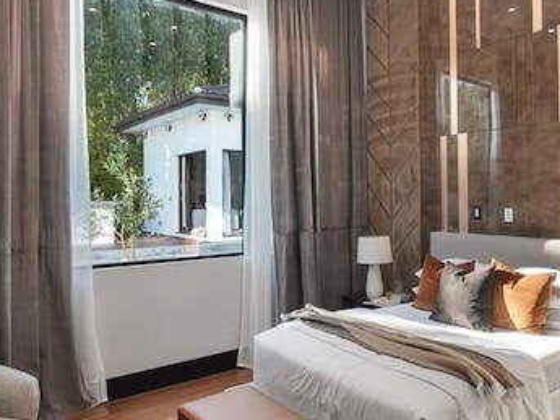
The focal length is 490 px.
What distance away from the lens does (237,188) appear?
4483 millimetres

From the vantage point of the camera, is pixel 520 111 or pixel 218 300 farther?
pixel 218 300

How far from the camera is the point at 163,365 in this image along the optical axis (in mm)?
3942

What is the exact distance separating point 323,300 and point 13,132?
111 inches

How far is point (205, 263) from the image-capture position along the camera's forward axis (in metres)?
4.14

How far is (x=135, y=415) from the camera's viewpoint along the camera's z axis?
3.45 meters

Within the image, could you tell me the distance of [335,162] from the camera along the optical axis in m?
4.67

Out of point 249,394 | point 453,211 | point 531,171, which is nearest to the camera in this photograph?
point 249,394

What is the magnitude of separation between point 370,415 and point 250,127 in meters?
2.78

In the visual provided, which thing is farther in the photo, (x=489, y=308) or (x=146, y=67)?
(x=146, y=67)

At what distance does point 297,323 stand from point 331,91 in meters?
2.48

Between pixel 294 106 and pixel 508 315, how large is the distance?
8.36 feet

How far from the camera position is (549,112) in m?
3.31

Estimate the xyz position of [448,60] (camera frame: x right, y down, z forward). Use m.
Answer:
(1.47, -1.30, 4.04)

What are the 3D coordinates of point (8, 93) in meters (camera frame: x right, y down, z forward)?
(-1.62, -0.72, 3.17)

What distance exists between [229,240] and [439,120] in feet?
7.03

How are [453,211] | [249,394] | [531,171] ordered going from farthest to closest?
[453,211]
[531,171]
[249,394]

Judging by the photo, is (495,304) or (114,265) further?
(114,265)

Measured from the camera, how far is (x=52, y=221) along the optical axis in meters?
3.38

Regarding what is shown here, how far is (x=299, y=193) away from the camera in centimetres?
447

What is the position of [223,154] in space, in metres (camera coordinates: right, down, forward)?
(-0.49, -0.50, 4.44)

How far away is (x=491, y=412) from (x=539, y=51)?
2654mm

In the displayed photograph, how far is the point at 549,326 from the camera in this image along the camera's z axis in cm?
283
